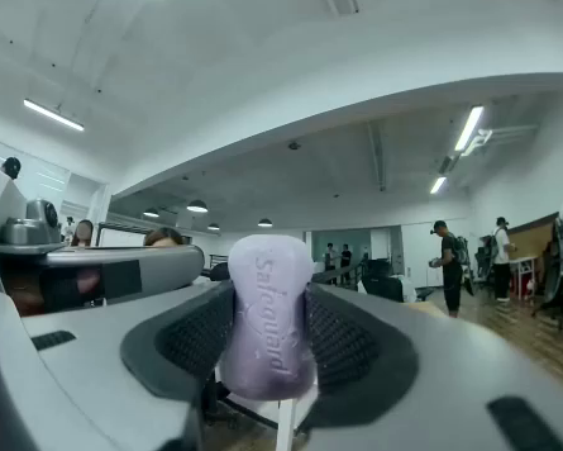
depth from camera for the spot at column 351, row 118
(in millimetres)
1055mm
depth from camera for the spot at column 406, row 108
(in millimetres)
935mm
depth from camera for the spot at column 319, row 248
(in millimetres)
5790mm
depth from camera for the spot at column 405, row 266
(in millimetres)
4735mm
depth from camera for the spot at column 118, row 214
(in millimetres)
5069mm
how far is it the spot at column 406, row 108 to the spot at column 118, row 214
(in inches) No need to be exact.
292in
